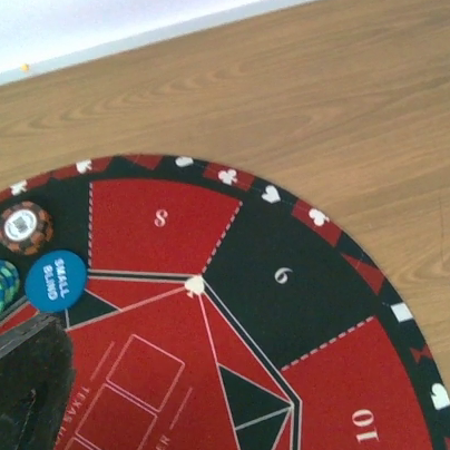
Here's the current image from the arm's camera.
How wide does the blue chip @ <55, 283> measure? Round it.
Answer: 0.05 meters
